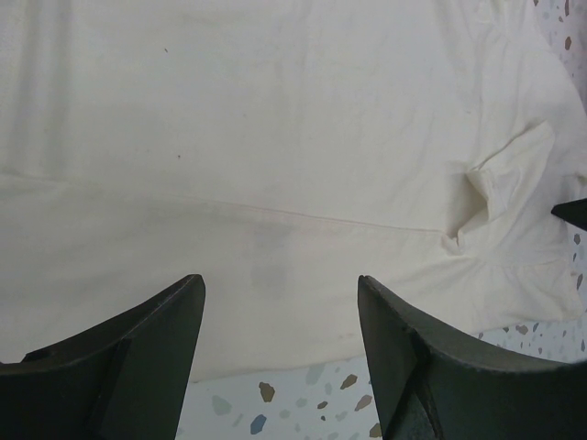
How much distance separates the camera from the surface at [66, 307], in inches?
The camera is separated from the surface at [66, 307] by 8.1 in.
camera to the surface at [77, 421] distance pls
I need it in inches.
The z-distance from the camera to the surface at [77, 421] is 2.4 in.
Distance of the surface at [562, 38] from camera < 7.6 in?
No
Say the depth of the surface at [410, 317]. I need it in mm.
The estimated depth of the surface at [410, 317] from the camera is 97 mm.
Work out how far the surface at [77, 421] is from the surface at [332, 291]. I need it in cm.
The estimated distance from the surface at [332, 291] to the surface at [77, 421] is 24.9 cm.
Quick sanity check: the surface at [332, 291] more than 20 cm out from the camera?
Yes
